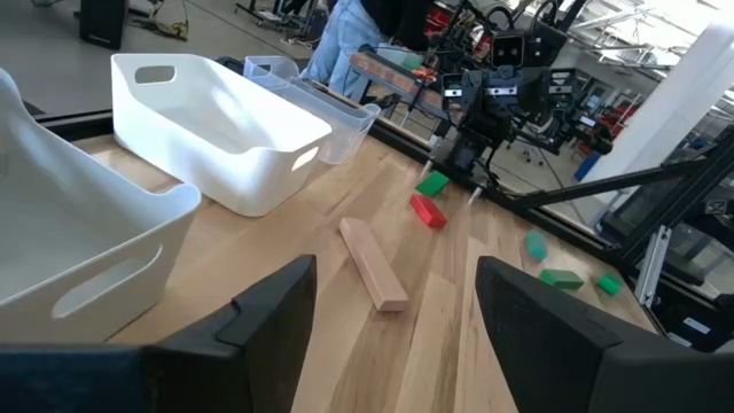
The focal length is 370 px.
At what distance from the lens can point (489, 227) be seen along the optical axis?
0.603 metres

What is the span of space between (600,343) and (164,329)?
24.7 centimetres

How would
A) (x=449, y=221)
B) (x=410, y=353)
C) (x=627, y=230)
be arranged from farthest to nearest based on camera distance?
1. (x=627, y=230)
2. (x=449, y=221)
3. (x=410, y=353)

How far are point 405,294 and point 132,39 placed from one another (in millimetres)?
3854

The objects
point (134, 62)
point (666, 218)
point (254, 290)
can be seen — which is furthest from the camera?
point (666, 218)

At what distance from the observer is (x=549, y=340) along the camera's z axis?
0.073 meters

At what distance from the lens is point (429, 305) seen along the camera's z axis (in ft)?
1.213

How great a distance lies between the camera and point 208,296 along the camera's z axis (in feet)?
0.882

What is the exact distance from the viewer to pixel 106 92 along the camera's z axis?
2.285 m

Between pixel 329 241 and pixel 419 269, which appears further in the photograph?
pixel 419 269

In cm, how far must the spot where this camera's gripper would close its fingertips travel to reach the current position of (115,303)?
17.1

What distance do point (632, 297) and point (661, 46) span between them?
4310mm

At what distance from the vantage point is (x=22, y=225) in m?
0.248

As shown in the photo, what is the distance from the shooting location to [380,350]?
11.64 inches

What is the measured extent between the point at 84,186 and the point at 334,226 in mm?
227

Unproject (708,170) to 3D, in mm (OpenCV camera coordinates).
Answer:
(562, -66, 610)

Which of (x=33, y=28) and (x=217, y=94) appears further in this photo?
(x=33, y=28)

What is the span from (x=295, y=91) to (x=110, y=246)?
1.147ft

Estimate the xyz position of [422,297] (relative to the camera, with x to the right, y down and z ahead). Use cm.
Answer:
(5.4, 8.8, 37.5)

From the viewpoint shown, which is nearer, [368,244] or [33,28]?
[368,244]

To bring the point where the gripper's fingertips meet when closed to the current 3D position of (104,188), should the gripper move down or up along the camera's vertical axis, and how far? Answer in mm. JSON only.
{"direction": "up", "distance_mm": 34}

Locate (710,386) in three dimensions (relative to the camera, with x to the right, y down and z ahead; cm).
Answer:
(4.0, 2.1, 4.3)

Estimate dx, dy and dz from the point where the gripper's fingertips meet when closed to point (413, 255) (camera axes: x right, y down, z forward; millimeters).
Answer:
(41, 33, 326)

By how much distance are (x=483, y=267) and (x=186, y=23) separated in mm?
4741

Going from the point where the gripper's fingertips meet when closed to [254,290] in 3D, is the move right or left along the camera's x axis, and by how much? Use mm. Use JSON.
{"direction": "left", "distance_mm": 35}

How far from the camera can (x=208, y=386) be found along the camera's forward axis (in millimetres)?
46

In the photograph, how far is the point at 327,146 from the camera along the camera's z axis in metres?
0.534
